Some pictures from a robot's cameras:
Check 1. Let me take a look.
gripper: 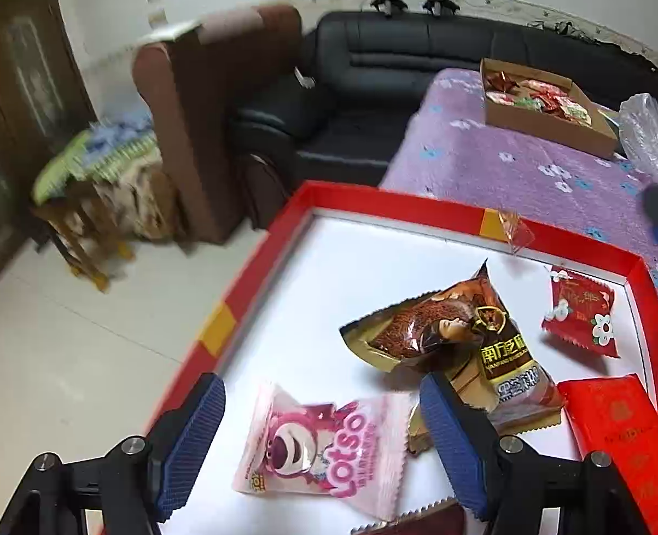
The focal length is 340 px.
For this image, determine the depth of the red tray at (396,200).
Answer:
Depth: 222 mm.
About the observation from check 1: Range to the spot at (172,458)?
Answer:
66 mm, roughly.
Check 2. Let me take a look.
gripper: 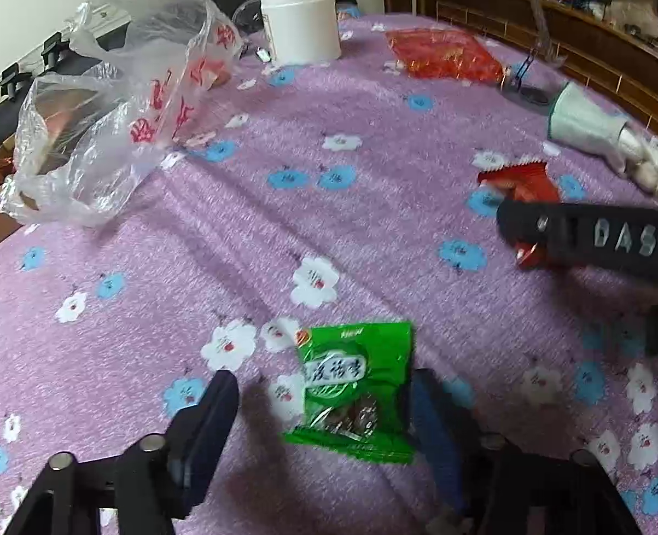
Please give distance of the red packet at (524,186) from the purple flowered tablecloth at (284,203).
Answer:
About 131 mm apart.
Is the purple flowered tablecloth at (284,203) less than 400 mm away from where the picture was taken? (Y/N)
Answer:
Y.
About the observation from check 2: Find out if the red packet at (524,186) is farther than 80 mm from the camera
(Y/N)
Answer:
Y.
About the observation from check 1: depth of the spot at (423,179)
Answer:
Somewhere near 286 mm.
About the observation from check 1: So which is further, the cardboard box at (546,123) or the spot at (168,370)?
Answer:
It would be the spot at (168,370).
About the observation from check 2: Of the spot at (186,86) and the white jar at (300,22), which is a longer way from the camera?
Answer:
The white jar at (300,22) is further away.
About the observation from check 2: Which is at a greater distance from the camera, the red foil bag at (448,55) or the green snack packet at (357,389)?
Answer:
The red foil bag, it's more distant.
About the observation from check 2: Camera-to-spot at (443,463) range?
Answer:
Close to 72 mm.
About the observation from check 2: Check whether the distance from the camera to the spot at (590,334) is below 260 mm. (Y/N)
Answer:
Y.
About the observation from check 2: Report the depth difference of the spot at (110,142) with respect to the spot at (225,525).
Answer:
I'd say 102 mm.
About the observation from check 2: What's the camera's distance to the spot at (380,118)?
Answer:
Its depth is about 244 mm.
